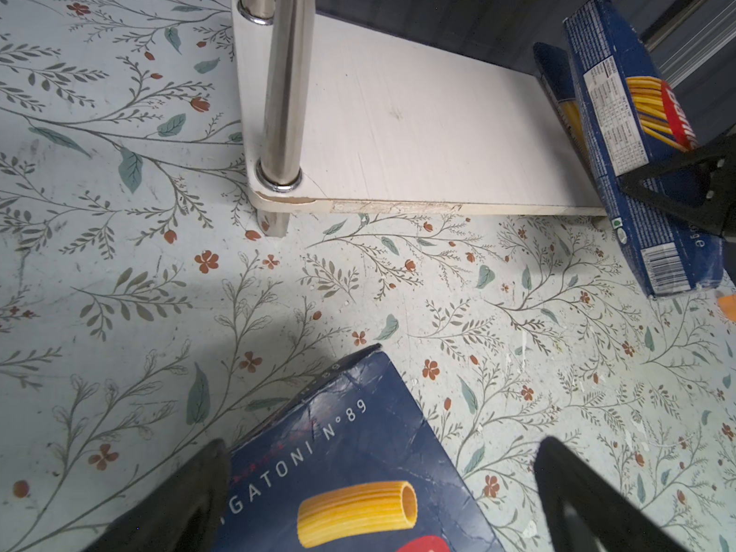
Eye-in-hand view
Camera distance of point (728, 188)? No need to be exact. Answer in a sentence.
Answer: As far as I can tell, point (728, 188) is 210 mm from the camera.
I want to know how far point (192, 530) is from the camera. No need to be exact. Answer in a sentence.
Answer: From where the picture was taken, point (192, 530) is about 81 mm away.
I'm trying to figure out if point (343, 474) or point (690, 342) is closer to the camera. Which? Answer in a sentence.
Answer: In this photo, of point (343, 474) and point (690, 342), the one closer to the camera is point (343, 474).
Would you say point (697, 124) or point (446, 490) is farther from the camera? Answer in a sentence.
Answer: Ranking point (697, 124) and point (446, 490) by depth, the farther comes out as point (697, 124).
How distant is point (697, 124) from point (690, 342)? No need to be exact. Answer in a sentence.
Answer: Taking depth into account, point (690, 342) and point (697, 124) are 475 mm apart.
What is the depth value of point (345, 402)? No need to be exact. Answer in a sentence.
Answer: The camera depth at point (345, 402) is 171 mm.
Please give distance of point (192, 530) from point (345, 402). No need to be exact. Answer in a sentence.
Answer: The straight-line distance between point (192, 530) and point (345, 402) is 96 mm.
